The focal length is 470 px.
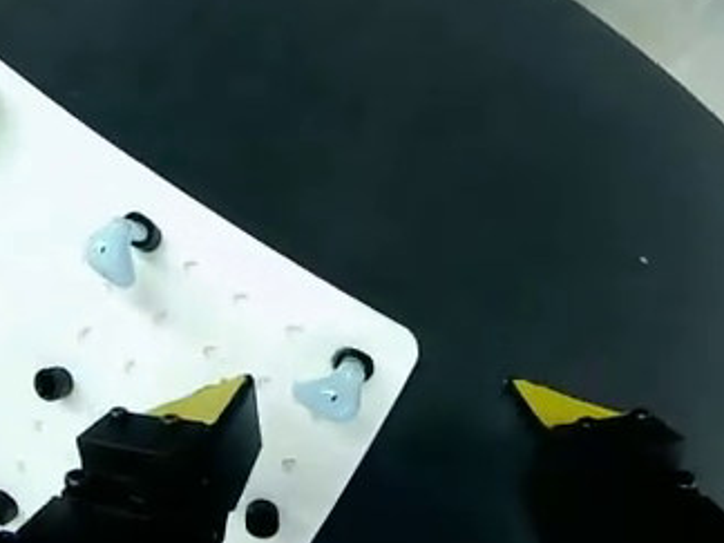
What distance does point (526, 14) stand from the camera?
198 mm

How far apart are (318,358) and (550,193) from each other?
0.117 m

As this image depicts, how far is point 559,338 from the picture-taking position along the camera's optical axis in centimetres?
17.8

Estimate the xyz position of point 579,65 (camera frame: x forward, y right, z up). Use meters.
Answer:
(0.200, 0.109, 0.100)

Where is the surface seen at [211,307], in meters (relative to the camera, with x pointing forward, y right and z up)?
(0.148, -0.049, -0.012)

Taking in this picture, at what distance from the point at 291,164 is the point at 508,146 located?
0.090 meters

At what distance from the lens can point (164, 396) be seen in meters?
0.142

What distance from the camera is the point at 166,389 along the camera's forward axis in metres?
0.142

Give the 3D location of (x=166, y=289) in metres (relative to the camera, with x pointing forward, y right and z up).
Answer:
(0.146, -0.064, -0.007)

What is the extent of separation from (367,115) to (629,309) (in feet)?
0.466

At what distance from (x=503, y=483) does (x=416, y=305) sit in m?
0.080

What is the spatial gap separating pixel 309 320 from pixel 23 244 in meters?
0.107

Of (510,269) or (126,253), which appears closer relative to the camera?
(126,253)

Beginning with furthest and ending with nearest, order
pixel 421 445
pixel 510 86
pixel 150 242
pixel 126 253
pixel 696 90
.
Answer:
pixel 696 90 → pixel 510 86 → pixel 421 445 → pixel 150 242 → pixel 126 253

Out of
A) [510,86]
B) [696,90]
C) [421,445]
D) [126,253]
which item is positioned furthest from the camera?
[696,90]

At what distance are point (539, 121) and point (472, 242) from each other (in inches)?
2.63

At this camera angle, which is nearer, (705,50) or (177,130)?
(177,130)

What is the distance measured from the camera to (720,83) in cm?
127.3

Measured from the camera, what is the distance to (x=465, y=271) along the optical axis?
174mm

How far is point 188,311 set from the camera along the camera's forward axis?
0.481 feet

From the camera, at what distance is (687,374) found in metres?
0.189

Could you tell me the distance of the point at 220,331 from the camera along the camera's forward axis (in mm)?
148

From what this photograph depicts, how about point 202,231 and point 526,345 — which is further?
point 526,345
